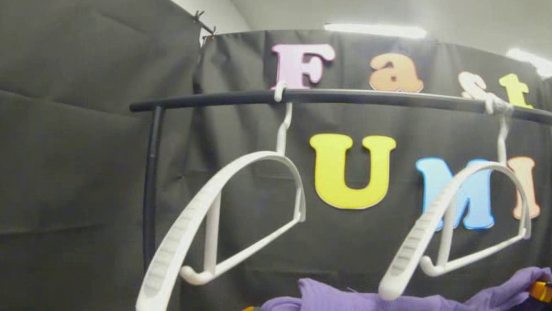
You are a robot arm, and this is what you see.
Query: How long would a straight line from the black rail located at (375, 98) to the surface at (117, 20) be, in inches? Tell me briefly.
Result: Roughly 35.7 inches.
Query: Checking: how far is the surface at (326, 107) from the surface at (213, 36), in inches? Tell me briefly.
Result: Approximately 28.2 inches.
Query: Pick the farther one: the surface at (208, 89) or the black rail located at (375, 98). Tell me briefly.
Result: The surface at (208, 89) is further away.
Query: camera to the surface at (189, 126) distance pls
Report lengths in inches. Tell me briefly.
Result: I'd estimate 39.2 inches.
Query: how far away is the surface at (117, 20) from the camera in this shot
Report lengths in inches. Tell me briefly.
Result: The depth is 26.9 inches.
